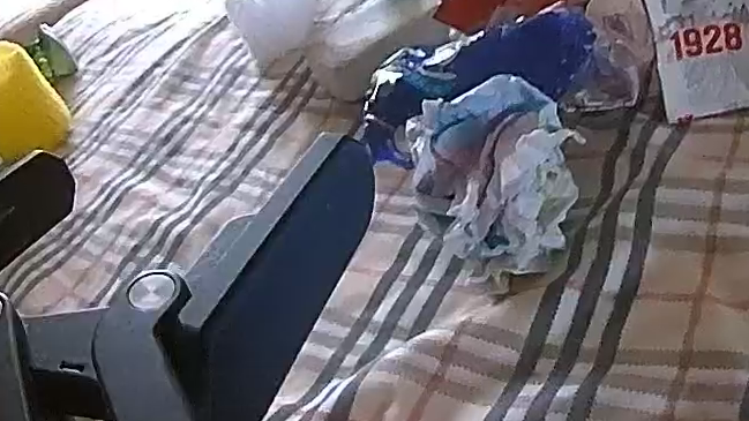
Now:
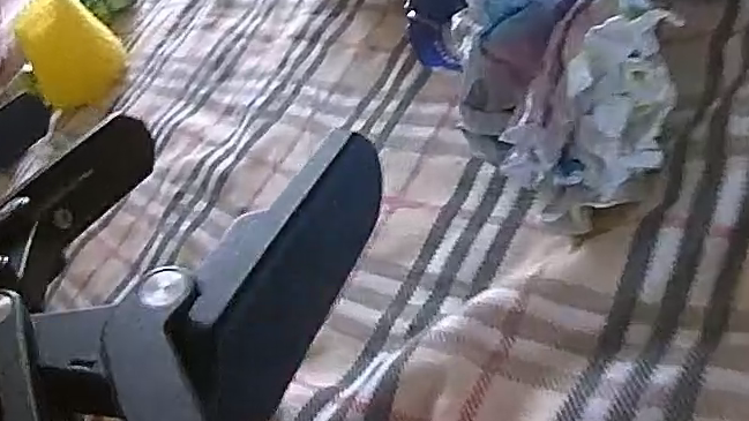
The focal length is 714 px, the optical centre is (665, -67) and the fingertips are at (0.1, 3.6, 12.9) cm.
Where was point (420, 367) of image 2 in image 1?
[374, 385]
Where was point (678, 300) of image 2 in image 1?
[575, 342]
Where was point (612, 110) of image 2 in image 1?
[530, 200]
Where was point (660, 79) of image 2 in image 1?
[567, 180]
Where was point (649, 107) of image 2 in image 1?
[557, 200]
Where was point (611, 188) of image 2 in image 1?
[524, 261]
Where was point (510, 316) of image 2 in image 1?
[446, 349]
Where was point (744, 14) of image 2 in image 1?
[632, 139]
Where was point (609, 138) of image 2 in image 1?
[528, 220]
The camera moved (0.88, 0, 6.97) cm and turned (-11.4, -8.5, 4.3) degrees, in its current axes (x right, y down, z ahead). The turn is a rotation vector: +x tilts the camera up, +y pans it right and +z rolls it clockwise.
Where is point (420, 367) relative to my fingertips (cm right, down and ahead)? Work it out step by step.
Same point in image 1: (374, 385)
Lens distortion: too large to triangulate
Depth by eye ≈ 15.7 cm
Right of the camera ≈ -6.6 cm
Down from the camera ≈ 11.6 cm
Offset = (right, down, depth) − fingertips = (-6.6, 11.6, 15.7) − (0.1, 3.6, 12.9) = (-6.7, 8.0, 2.8) cm
If I closed now, would that point be between the fingertips? no
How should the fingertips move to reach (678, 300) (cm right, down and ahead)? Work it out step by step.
Same point in image 1: (575, 342)
Lens distortion: too large to triangulate
Depth by eye ≈ 16.5 cm
Right of the camera ≈ 0.3 cm
Down from the camera ≈ 9.4 cm
Offset = (right, down, depth) − fingertips = (0.3, 9.4, 16.5) − (0.1, 3.6, 12.9) = (0.2, 5.8, 3.6) cm
If I closed now, would that point be between the fingertips? no
